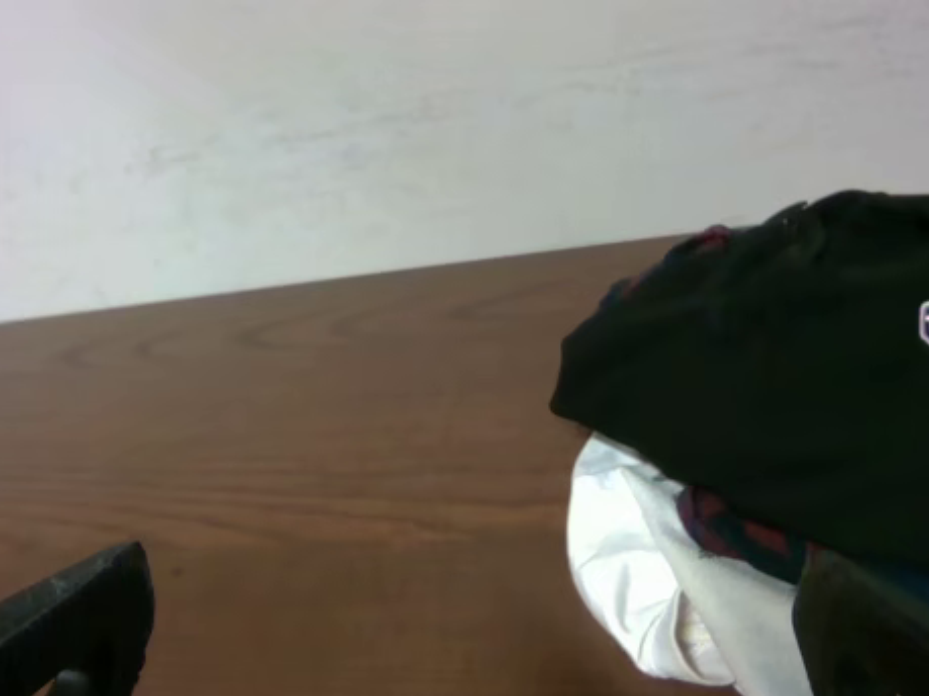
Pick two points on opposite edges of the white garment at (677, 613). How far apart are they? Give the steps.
Actual size ≈ 5.3 cm
Edge pixels: (635, 661), (726, 558)
Size in the image = √((726 − 635)² + (661 − 558)²) = 137 px
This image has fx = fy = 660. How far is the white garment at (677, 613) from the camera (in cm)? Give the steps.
Distance from the camera = focal length × actual size / size in the image = 660 × 5.3 / 137 = 25.5 cm
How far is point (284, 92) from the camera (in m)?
0.574
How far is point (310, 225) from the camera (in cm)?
63.8
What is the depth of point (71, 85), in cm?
60.0
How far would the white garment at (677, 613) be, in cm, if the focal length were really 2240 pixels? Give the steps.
Distance from the camera = focal length × actual size / size in the image = 2240 × 5.3 / 137 = 86.7 cm
